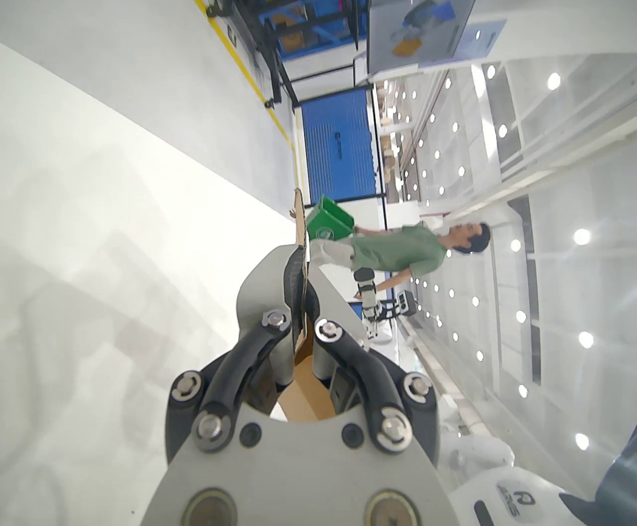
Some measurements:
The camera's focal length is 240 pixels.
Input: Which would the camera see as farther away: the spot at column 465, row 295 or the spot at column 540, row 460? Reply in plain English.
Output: The spot at column 465, row 295, by depth.
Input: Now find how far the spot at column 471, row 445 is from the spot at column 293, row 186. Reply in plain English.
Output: approx 3.1 meters
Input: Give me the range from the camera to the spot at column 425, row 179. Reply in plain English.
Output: Somewhere near 5.5 meters.
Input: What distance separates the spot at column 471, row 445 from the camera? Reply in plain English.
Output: Depth: 0.6 meters.
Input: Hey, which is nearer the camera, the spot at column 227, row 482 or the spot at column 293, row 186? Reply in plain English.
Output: It looks like the spot at column 227, row 482 is nearer.
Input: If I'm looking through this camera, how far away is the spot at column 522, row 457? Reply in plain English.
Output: Estimated at 3.5 meters.
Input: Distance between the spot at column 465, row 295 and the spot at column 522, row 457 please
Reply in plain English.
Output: My estimate is 3.0 meters.
